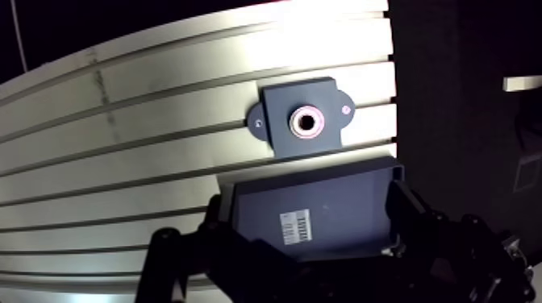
Do you know how wide the white barcode label at 297,227 is? Measure in cm. Tell me briefly.
I'd estimate 3.6 cm.

Which of the tray at 347,197 and the housing at 278,137 is at the greater distance from the camera? Tell me briefly.
Looks like the tray.

Any idea how far the housing at 278,137 is from the slotted table at 121,121? Measure in cm. Tell me briefly.
Around 18.0 cm, point to point.

Which is at less depth: the slotted table at 121,121 or the white barcode label at 297,227? Tell me briefly.
The slotted table sits closer.

